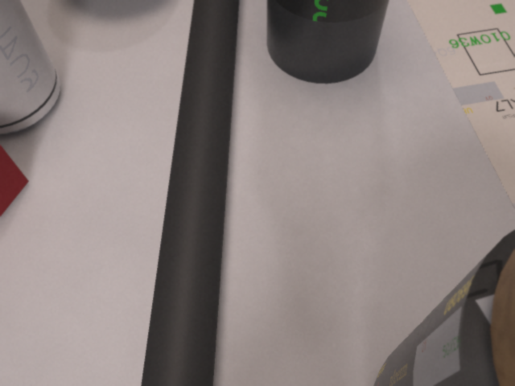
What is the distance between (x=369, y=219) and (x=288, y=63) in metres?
0.093

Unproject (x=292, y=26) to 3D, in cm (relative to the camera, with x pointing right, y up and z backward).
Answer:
(1.6, 7.8, -23.4)

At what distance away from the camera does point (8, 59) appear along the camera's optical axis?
0.212m

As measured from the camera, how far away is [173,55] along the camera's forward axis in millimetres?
271

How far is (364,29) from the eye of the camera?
0.233m

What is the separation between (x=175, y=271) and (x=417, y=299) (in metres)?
0.097

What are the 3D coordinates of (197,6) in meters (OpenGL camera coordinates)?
(-0.031, 0.096, -0.256)

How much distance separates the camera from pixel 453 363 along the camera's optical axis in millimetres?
96

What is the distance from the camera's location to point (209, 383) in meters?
0.170

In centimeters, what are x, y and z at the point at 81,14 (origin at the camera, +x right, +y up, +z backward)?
(-10.2, 10.3, -28.9)

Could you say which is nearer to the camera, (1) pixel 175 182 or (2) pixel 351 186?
(1) pixel 175 182

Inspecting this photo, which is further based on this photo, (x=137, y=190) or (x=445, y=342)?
(x=137, y=190)

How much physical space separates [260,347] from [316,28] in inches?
5.60

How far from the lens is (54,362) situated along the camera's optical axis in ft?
0.625

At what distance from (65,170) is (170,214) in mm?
70

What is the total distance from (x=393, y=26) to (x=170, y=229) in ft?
0.581

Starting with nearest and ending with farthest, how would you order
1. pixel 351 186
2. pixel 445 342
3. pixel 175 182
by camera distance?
pixel 445 342 → pixel 175 182 → pixel 351 186

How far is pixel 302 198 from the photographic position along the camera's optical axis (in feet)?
0.738

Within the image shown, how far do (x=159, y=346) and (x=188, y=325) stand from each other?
12 millimetres

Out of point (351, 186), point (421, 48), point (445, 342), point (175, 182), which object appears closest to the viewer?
point (445, 342)

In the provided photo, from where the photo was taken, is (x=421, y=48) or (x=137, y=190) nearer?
(x=137, y=190)

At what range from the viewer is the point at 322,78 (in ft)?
0.839

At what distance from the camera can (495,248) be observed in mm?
102
